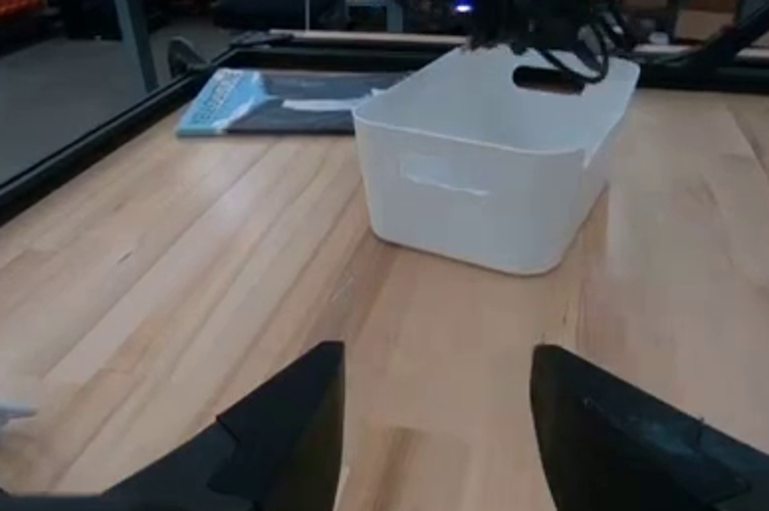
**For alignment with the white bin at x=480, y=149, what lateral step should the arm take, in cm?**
Roughly 3.8 cm to the right.

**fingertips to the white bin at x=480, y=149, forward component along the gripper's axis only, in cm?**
25.8 cm or so.

